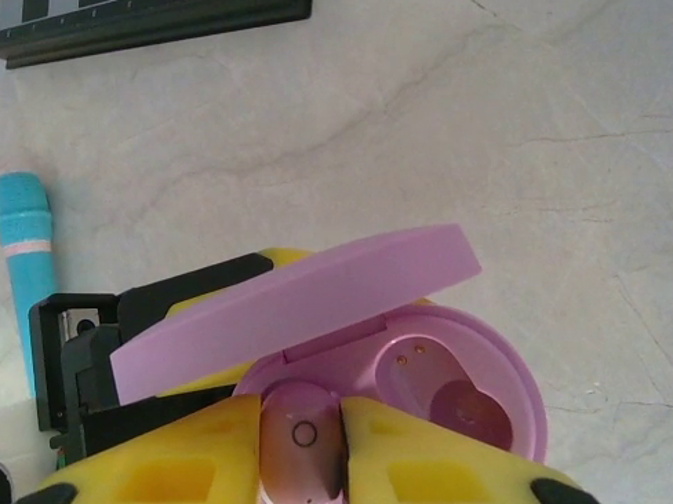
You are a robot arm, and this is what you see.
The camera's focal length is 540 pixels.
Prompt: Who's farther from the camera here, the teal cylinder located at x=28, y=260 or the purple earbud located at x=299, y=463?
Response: teal cylinder

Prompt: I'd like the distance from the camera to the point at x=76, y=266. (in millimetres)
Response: 436

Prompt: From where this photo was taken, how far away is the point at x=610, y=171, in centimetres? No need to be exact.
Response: 24

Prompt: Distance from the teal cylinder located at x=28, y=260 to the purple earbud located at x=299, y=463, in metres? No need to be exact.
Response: 0.42

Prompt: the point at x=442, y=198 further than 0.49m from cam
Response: nope

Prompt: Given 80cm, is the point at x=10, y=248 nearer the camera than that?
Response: yep

